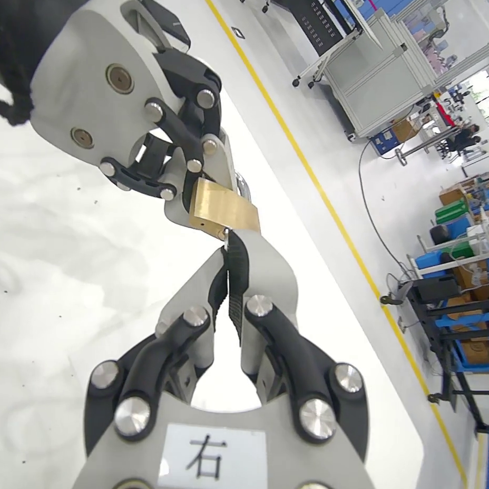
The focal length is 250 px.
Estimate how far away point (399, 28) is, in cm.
241.2
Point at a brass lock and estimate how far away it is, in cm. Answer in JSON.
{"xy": [224, 212], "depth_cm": 14.4}
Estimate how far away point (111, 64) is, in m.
0.100
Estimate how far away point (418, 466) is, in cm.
49.9
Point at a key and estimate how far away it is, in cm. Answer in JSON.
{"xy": [221, 232], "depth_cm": 14.8}
